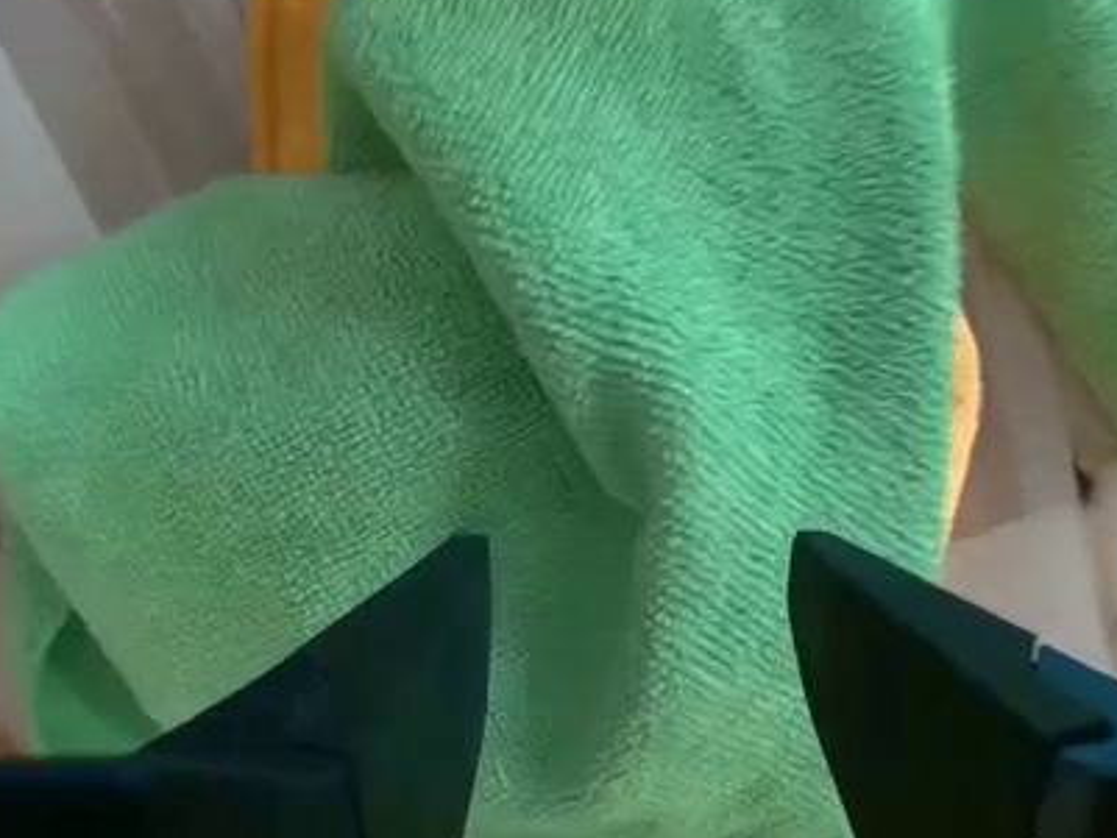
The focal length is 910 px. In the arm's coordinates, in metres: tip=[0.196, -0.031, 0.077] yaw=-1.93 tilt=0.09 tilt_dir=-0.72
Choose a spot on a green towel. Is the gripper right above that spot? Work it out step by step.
Green towel: pixel (622, 513)
Going straight down, the gripper lands at: (638, 508)
Offset right in the image ≈ -0.002 m
Offset up in the image ≈ -0.003 m
Image right, in the arm's axes = (cos(yaw), sin(yaw)) = (cos(-1.93), sin(-1.93)) = (-0.352, -0.936)
Image up, in the arm's axes = (-sin(yaw), cos(yaw)) = (0.936, -0.352)
Move = offset right × image right + offset up × image up = -0.002 × (-0.352, -0.936) + (-0.003) × (0.936, -0.352) = (-0.002, 0.003) m
Goal = tip + move = (0.196, -0.031) + (-0.002, 0.003) = (0.194, -0.028) m
Distance to move = √((-0.002)² + 0.003²) = 0.004 m
Lined up (within 0.02 m)? 0.004 < 0.02, so yes
